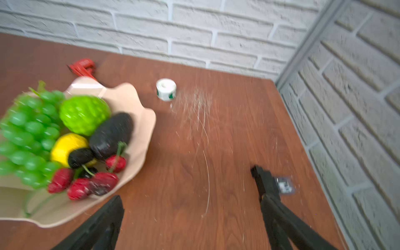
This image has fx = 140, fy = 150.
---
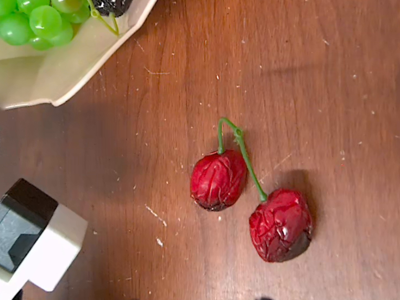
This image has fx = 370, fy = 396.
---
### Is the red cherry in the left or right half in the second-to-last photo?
left

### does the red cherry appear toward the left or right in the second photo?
right

